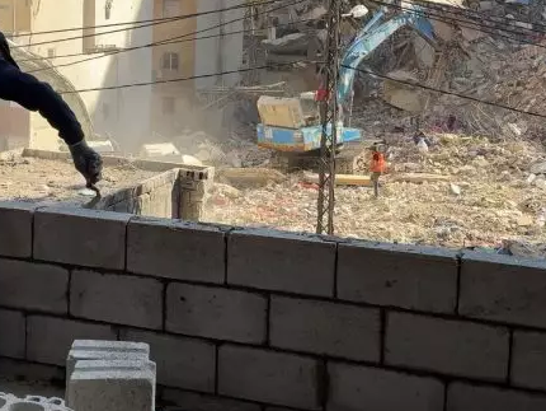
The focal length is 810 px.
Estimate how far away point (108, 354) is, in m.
2.817
